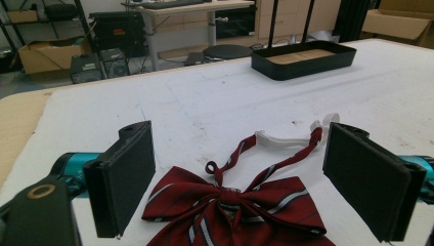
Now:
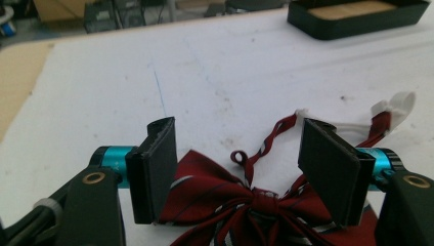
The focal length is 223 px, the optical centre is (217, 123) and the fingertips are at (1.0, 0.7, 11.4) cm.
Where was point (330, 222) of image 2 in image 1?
[278, 206]
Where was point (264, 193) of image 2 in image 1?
[229, 189]
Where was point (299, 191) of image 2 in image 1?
[257, 188]
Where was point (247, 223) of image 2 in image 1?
[217, 212]
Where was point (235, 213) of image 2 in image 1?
[208, 205]
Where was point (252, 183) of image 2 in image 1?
[221, 185]
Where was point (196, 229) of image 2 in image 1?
[177, 220]
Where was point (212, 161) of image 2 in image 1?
[191, 173]
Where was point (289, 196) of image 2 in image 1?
[248, 190]
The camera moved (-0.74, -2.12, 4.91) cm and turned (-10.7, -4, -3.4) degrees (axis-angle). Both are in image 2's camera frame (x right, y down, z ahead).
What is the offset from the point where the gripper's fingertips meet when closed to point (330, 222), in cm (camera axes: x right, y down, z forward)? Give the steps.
Match in image 1: (278, 206)
Lens distortion: small
Without the rotation = (278, 206) rotated by (10.7, 4, 3.4) degrees = (288, 166)
Parallax in y = 166 - 222 = -56 px
Pixels from centre = 166 - 123 = 43 px
Depth = (focal length × move down - pixels from centre × move ahead) / parallax = (223 × (-2.12) - 43 × 4.91) / (-56) = (-472.76 - 211.13) / (-56) = -683.89 / (-56) = 12.2 cm
Right of the camera = (x - centre x) × depth / focal length = (330 - 217) × 12.2 / 223 = 6.2 cm
Down from the camera = (y - centre y) × depth / focal length = (222 - 123) × 12.2 / 223 = 5.4 cm
From the fingertips = (right, down, depth) - fingertips = (6.2, 5.4, 12.2) - (1.0, 0.7, 11.4) = (5.2, 4.7, 0.8) cm
If I closed now, would that point be between the fingertips? no
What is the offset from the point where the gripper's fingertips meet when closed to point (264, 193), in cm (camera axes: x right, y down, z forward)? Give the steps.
Match in image 1: (229, 189)
Lens distortion: small
Without the rotation = (229, 189) rotated by (10.7, 4, 3.4) degrees = (241, 147)
Parallax in y = 147 - 193 = -46 px
Pixels from centre = 147 - 123 = 24 px
Depth = (focal length × move down - pixels from centre × move ahead) / parallax = (223 × (-2.12) - 24 × 4.91) / (-46) = (-472.76 - 117.84) / (-46) = -590.6 / (-46) = 12.8 cm
Right of the camera = (x - centre x) × depth / focal length = (264 - 217) × 12.8 / 223 = 2.7 cm
Down from the camera = (y - centre y) × depth / focal length = (193 - 123) × 12.8 / 223 = 4.0 cm
From the fingertips = (right, down, depth) - fingertips = (2.7, 4.0, 12.8) - (1.0, 0.7, 11.4) = (1.7, 3.3, 1.4) cm
If I closed now, would that point be between the fingertips? no
